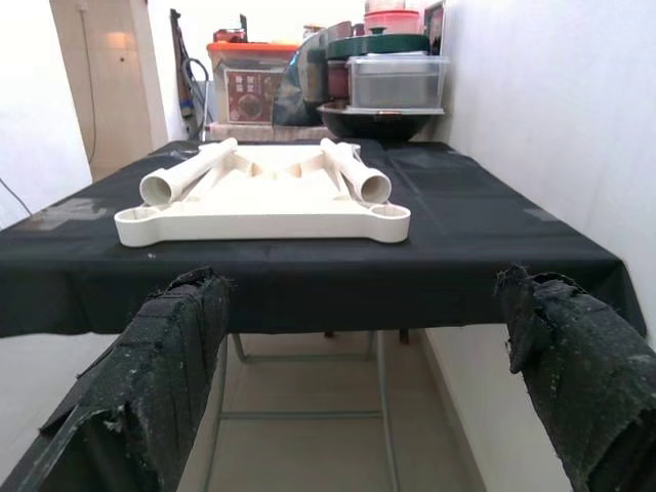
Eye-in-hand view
- What's the depth to pixel [170, 325]? No need to be exact. Answer in a sentence.
- The depth at pixel [170, 325] is 7 cm.
- How far from the camera would you say pixel [643, 329] is? No need to be exact. Answer in a sentence.
- The distance between the lens and pixel [643, 329] is 50 cm.
- camera to pixel [555, 16] longer than camera to pixel [292, 164]? Reply YES or NO.
- NO
